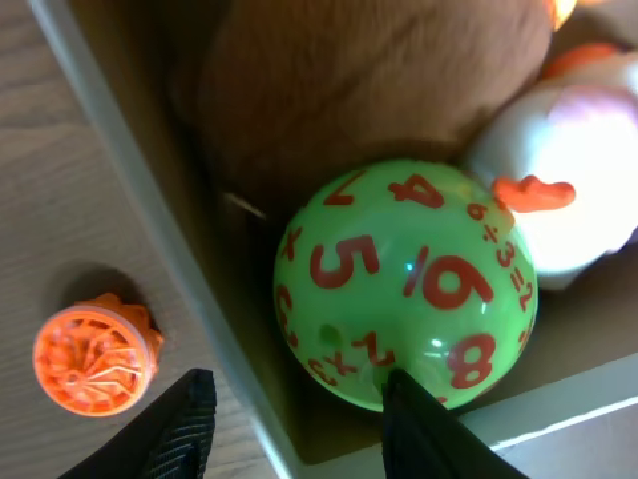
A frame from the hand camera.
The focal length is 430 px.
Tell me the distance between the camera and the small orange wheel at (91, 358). roughly 7.0 in
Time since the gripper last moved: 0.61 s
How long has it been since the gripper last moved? 0.61 s
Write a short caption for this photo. Toys in and beside a box
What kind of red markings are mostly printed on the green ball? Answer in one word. Numbers
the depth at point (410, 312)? roughly 3.8 in
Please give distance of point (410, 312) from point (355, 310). roughly 0.5 in
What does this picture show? A close view from above a gripper shows a box holding a green ball with red numbers, a fuzzy brown object and a white toy, with a round orange item on the wooden surface outside.
